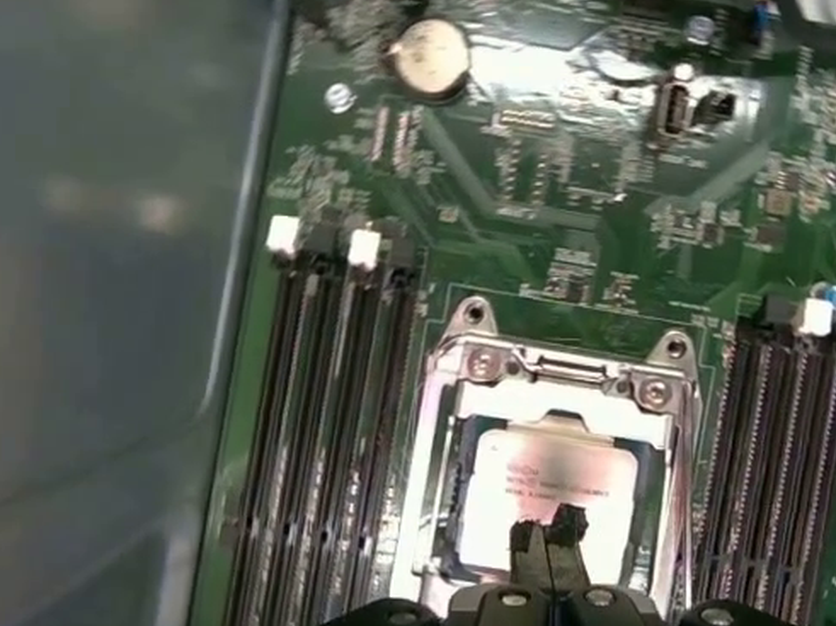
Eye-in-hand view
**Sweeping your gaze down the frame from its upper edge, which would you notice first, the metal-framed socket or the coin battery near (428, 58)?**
the coin battery

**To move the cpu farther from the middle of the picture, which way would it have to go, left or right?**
right

